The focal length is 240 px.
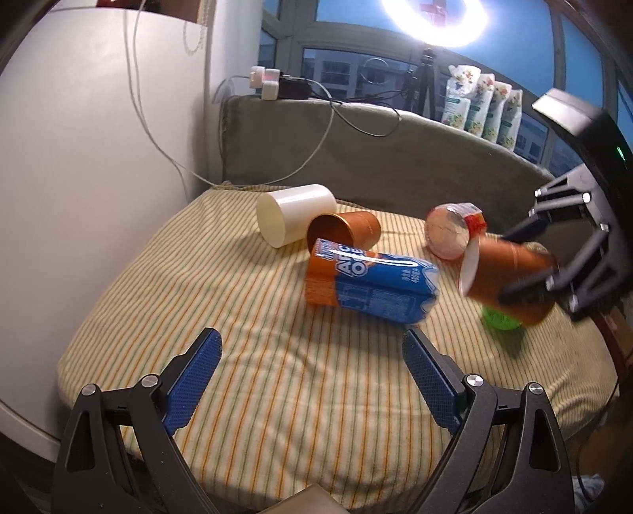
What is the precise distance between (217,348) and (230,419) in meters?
0.087

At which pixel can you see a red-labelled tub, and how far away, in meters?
(453,233), 0.305 meters

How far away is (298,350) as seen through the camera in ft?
0.658

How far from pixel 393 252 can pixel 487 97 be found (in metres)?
0.579

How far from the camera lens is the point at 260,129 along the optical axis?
44.0cm

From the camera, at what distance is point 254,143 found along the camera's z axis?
18.00 inches

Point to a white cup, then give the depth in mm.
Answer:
(292, 213), 286 mm

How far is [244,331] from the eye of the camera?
0.690 ft

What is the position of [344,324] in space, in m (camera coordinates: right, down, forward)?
(0.031, 0.060, 0.229)

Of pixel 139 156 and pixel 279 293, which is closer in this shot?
pixel 279 293

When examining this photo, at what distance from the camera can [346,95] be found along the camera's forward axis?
99.6 cm

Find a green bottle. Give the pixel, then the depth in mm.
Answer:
[500,320], 217 mm

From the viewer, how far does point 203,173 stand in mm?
503

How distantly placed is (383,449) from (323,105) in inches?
20.14

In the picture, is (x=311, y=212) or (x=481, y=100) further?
(x=481, y=100)

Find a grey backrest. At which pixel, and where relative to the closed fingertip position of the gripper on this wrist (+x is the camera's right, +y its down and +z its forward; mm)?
[395, 158], offset (166, -244, 304)

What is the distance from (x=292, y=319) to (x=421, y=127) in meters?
0.429

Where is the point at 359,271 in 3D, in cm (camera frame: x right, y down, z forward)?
(4.0, 0.8, 20.9)

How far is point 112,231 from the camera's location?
0.883 ft

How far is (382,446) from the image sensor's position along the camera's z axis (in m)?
0.135

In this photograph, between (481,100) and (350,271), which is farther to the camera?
(481,100)
